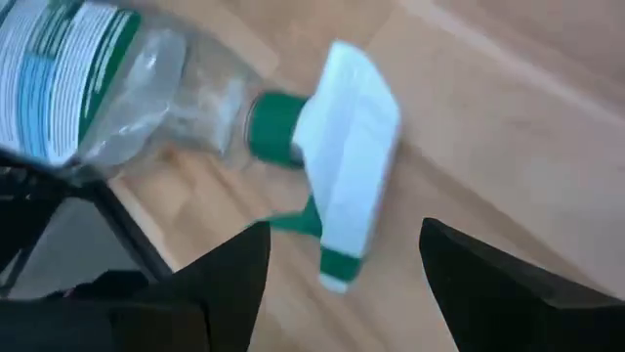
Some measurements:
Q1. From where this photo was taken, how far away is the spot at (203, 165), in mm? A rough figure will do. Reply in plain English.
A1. The depth of the spot at (203, 165) is 180 mm.

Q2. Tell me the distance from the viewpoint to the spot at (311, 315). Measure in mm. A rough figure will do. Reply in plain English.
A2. The distance between the camera and the spot at (311, 315) comes out to 151 mm.

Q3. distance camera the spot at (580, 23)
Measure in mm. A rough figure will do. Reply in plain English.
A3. The spot at (580, 23) appears at a camera distance of 109 mm.

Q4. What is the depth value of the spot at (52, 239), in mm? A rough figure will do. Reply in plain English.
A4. The estimated depth of the spot at (52, 239) from the camera is 239 mm.

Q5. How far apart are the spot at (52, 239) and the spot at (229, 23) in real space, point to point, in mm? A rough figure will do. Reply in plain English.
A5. The distance from the spot at (52, 239) to the spot at (229, 23) is 212 mm.

